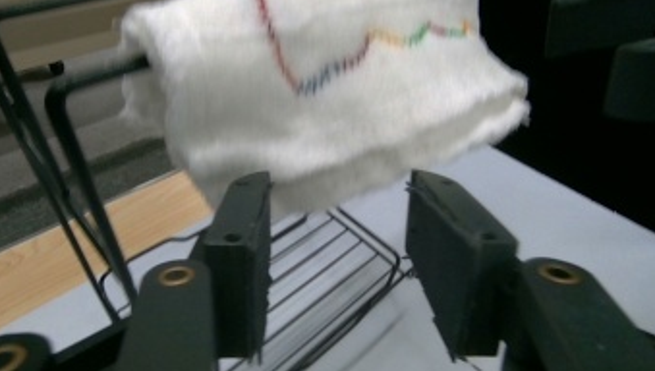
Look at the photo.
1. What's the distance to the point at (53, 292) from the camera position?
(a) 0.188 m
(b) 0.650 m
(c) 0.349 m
c
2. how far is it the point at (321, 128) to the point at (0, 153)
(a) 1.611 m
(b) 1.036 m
a
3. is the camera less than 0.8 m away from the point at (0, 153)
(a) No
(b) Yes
a
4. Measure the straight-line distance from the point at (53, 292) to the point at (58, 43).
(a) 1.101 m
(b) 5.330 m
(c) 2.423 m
a
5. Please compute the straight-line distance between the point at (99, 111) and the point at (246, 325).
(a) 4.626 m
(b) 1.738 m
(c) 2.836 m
b
